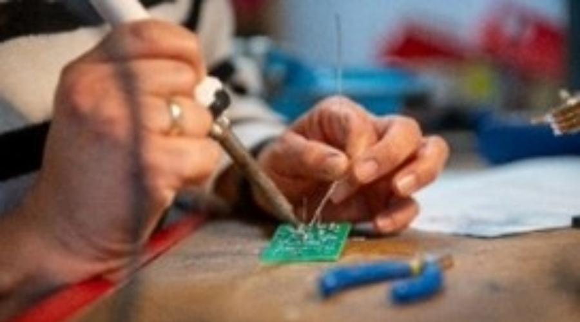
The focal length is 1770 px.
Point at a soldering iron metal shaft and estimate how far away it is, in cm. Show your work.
Location: (252, 170)
Edge pixels: (214, 121), (295, 223)
Size in pixels = sqrt((295 - 214)^2 + (223 - 121)^2) = 130 px
Actual size: about 7.2 cm
Depth = focal length * actual size / size in pixels = 1770 * 7.2 / 130 = 98.0 cm
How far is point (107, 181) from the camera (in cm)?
90.4
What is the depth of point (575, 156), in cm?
116.5
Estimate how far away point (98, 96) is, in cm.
89.9
